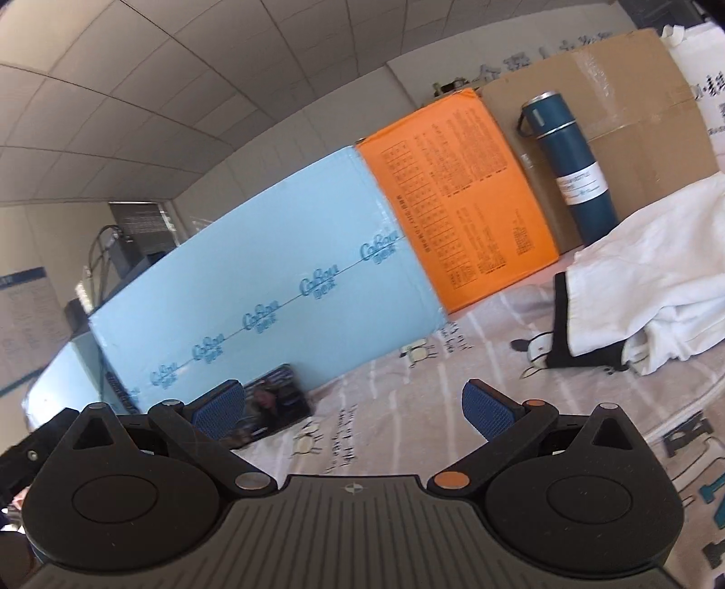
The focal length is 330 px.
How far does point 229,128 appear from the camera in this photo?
3.200 metres

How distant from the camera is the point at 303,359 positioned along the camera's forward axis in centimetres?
43.2

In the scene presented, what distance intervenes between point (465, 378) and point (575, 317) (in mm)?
105

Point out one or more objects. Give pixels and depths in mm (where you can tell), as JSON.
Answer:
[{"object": "crumpled white garment", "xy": [653, 281]}, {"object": "cardboard box", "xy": [635, 108]}, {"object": "dark teal flask", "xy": [571, 167], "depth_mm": 330}, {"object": "patterned sheet", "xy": [408, 371]}]

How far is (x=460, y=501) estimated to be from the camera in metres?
0.050

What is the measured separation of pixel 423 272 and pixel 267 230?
206 mm

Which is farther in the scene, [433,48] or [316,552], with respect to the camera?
[433,48]

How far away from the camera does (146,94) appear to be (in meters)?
1.834

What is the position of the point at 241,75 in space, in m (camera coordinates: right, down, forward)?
(-0.949, -1.974, 2.363)

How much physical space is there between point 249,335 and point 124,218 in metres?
3.723

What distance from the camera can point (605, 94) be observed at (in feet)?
1.067

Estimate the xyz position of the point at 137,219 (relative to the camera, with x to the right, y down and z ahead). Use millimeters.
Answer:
(-2499, -974, 3322)

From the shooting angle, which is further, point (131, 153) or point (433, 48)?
point (433, 48)

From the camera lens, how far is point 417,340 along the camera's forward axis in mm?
442

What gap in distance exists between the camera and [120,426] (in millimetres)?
66

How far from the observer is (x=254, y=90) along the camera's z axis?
8.992ft

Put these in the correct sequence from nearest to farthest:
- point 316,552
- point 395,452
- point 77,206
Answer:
1. point 316,552
2. point 395,452
3. point 77,206

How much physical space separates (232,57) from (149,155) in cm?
133.3
